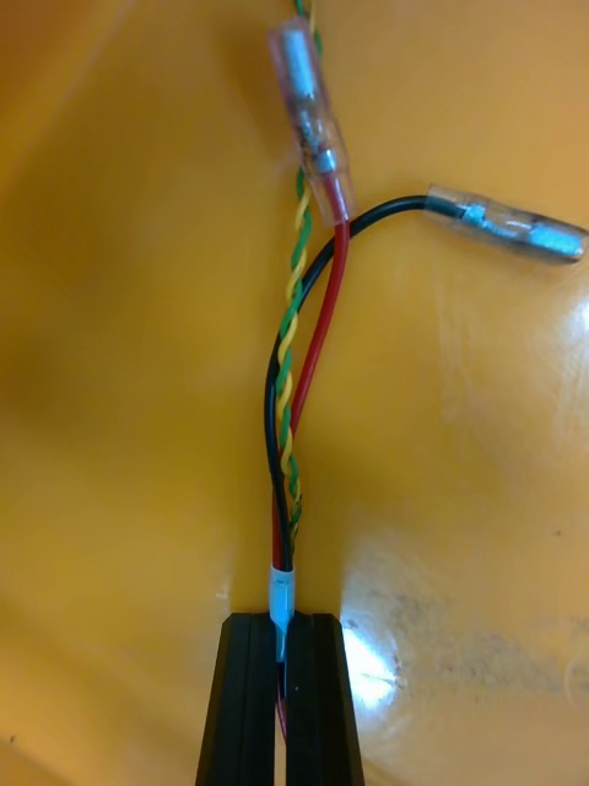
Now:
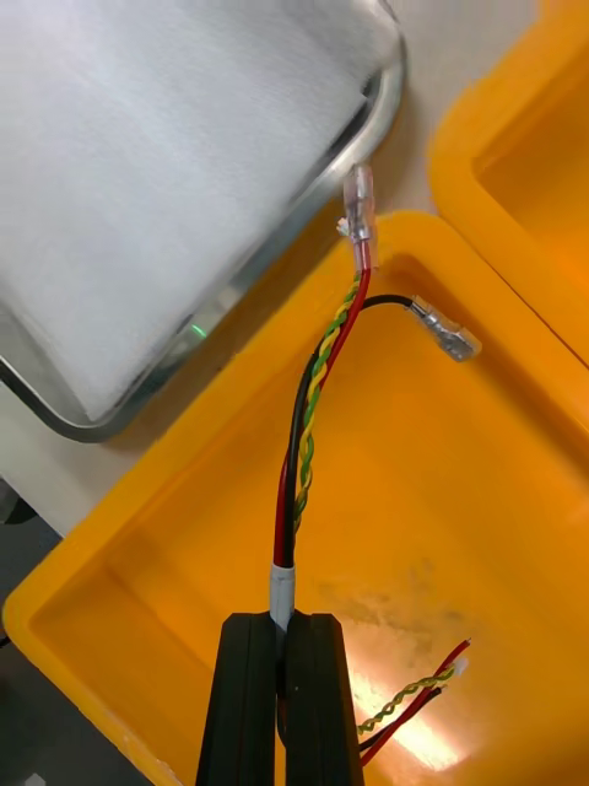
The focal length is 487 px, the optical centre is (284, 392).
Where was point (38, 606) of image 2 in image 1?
out of view
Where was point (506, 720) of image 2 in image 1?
out of view
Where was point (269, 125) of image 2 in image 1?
out of view
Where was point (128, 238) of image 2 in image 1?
out of view
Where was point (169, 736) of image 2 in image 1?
out of view
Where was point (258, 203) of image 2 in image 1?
out of view
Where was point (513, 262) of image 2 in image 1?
out of view
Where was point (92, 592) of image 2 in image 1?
out of view
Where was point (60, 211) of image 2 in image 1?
out of view
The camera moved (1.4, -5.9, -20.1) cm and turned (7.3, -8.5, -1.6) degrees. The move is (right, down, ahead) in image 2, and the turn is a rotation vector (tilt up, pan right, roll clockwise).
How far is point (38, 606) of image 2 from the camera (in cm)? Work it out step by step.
Match in image 1: out of view, so can't triangulate
Estimated depth ≈ 25.5 cm
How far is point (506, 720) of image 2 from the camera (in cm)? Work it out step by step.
Match in image 1: out of view, so can't triangulate
Estimated depth ≈ 28.0 cm
